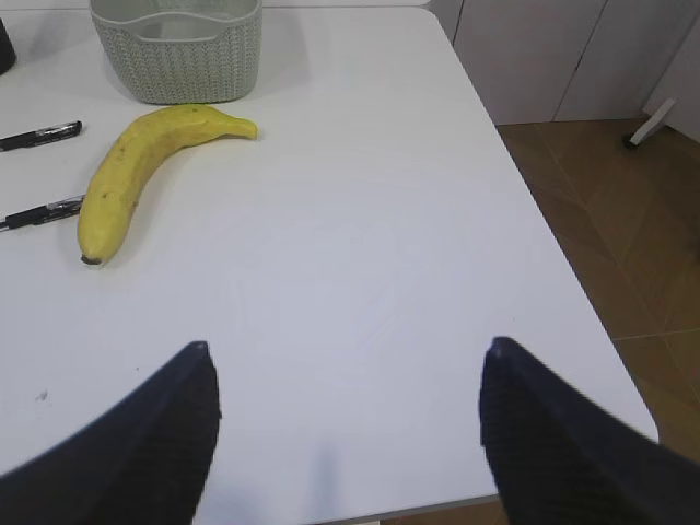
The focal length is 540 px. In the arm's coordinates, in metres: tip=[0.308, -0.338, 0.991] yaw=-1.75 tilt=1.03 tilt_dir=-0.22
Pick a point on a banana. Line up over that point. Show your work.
Banana: pixel (137, 168)
Where the gripper would land: (310, 510)
Offset right in the picture: about -0.145 m
Offset up in the picture: about 0.247 m
Picture right, in the arm's axes = (cos(yaw), sin(yaw)) = (cos(-1.75), sin(-1.75)) = (-0.178, -0.984)
Picture up, in the arm's axes = (-sin(yaw), cos(yaw)) = (0.984, -0.178)
Move = offset right * picture right + offset up * picture up = -0.145 * (-0.178, -0.984) + 0.247 * (0.984, -0.178) = (0.269, 0.099) m
New position = tip + move = (0.308, -0.338) + (0.269, 0.099) = (0.577, -0.239) m
Length of the move = sqrt(0.269^2 + 0.099^2) = 0.287 m
Already lined up (within 0.02 m)? 0.287 >= 0.02, so no
